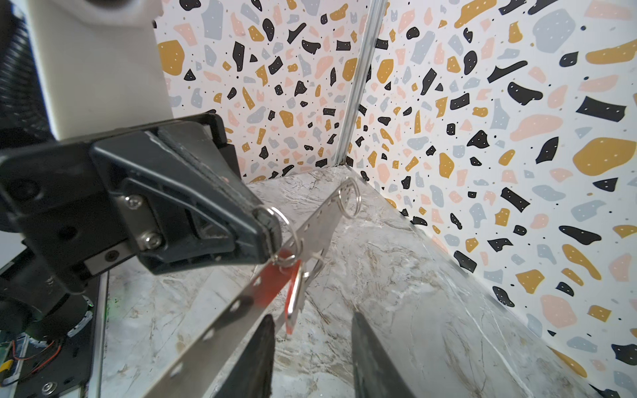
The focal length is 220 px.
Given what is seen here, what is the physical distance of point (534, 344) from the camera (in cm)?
45.9

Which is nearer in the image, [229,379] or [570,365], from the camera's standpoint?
[229,379]

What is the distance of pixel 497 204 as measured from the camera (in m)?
0.51

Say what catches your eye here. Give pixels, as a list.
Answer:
- small wire ring [288, 224]
- keyring [290, 321]
- red tag [293, 299]

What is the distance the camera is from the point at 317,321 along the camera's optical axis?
41.7 cm

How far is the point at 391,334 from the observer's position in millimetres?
423

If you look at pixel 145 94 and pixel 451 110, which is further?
pixel 451 110

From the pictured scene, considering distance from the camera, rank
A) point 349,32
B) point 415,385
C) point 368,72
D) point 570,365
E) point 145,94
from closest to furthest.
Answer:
point 145,94 → point 415,385 → point 570,365 → point 349,32 → point 368,72

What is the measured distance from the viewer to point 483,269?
1.845 ft

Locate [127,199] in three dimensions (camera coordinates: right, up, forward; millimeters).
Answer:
(-81, -1, 98)

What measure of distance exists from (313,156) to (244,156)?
26.8 centimetres

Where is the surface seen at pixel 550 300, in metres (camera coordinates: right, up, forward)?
(0.496, -0.203, 0.467)

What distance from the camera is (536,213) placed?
45.9 cm

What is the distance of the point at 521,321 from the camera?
0.51 m

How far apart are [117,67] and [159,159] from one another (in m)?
0.05

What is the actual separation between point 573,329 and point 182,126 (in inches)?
28.68

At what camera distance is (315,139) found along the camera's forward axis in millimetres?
818

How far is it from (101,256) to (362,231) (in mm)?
563
